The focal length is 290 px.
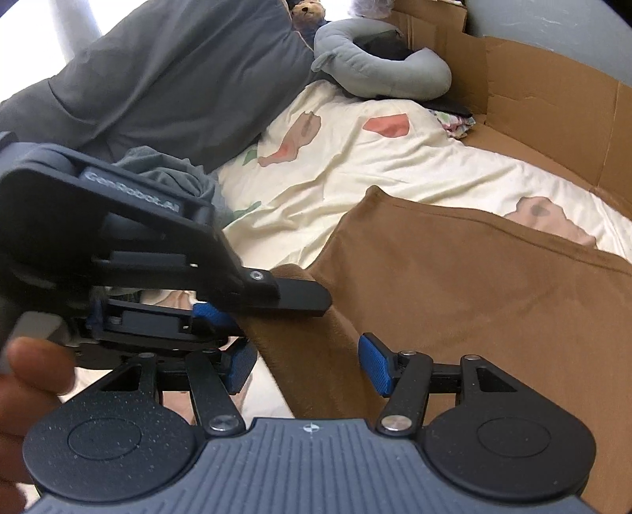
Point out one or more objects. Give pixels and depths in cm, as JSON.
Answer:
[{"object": "dark grey duvet", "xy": [177, 79], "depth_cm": 42.3}, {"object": "grey curved pillow", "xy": [379, 71], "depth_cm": 44.6}]

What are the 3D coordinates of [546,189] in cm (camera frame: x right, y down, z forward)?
(34.3, -11.7, 32.4)

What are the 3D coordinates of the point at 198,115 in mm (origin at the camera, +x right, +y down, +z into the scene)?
(-221, -293, 477)

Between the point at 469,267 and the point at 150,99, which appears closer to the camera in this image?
the point at 469,267

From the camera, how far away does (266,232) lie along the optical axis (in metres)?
0.384

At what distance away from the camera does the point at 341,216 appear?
0.374 m

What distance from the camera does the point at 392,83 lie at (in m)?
0.456

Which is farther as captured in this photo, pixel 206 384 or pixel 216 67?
pixel 216 67

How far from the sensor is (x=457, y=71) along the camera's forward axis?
1.672 feet

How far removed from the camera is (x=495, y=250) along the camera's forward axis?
27.3 cm

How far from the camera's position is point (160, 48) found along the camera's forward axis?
14.79 inches

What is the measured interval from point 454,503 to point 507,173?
460mm

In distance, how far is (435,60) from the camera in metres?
0.423

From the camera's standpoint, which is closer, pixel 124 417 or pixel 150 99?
pixel 124 417

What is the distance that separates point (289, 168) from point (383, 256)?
9.61 inches

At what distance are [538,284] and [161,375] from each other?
1.044 feet

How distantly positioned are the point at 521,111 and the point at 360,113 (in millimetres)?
370

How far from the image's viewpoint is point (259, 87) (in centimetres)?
49.1
